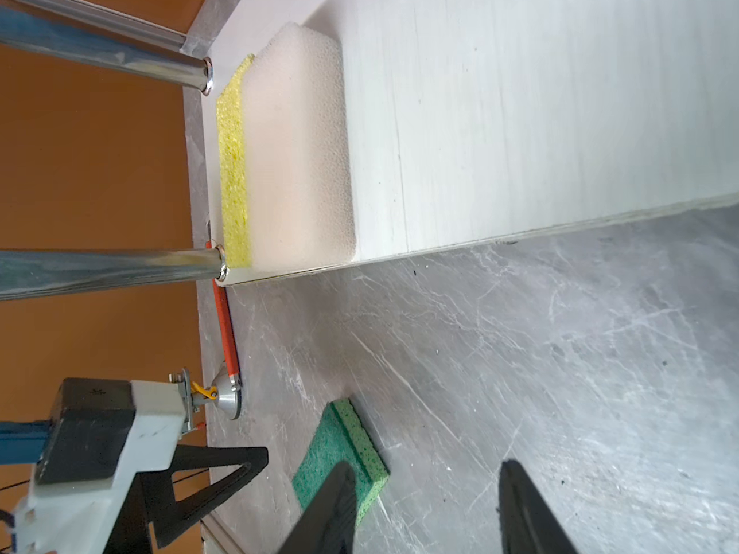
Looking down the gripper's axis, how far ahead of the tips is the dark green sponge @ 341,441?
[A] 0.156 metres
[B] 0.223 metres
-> A
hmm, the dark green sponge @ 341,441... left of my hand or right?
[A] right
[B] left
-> B
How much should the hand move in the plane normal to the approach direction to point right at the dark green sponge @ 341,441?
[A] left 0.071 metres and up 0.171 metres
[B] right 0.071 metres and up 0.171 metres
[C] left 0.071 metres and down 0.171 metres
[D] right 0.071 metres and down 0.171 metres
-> C
